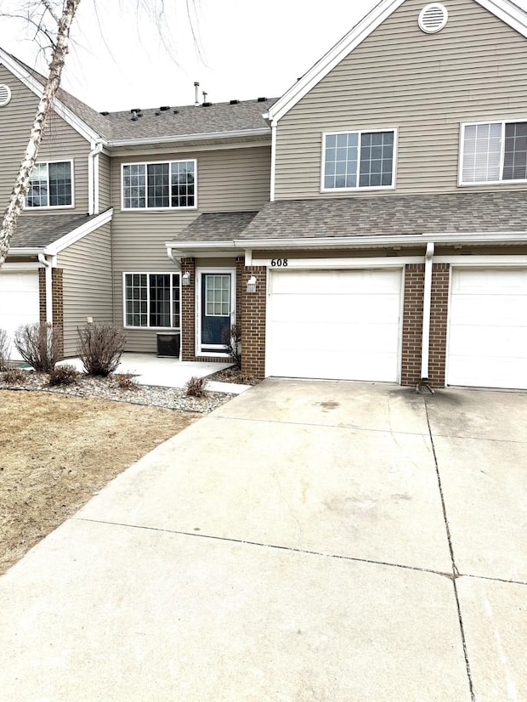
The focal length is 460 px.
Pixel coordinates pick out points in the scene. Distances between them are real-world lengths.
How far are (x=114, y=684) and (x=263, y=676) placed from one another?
687mm

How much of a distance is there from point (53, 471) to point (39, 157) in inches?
480

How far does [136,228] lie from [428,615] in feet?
43.5

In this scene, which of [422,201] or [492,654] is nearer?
[492,654]

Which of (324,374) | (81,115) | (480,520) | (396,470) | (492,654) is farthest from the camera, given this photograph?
(81,115)

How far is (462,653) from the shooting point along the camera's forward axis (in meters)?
2.36

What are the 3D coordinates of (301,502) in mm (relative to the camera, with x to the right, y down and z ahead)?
(335, 1343, 4116)

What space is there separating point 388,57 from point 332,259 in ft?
16.7

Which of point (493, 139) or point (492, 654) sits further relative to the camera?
point (493, 139)

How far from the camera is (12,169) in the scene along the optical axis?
13857mm

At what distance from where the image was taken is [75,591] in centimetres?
286

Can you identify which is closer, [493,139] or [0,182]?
[493,139]

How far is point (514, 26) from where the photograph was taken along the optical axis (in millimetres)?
9613

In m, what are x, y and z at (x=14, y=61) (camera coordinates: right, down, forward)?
(-7.19, -8.38, 13.43)

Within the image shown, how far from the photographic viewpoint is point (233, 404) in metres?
7.55

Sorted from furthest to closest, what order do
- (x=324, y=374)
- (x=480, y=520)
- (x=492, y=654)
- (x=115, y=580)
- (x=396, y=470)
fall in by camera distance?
(x=324, y=374) → (x=396, y=470) → (x=480, y=520) → (x=115, y=580) → (x=492, y=654)

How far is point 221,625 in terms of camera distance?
256 centimetres

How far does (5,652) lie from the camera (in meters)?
2.35

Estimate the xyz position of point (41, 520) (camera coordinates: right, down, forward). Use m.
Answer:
(-1.79, 1.36, 3.75)

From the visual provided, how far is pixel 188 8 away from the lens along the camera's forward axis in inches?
286

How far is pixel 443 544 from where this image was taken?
3437 millimetres

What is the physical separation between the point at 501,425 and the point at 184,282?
8.17 m

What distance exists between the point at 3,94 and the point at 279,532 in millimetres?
15578
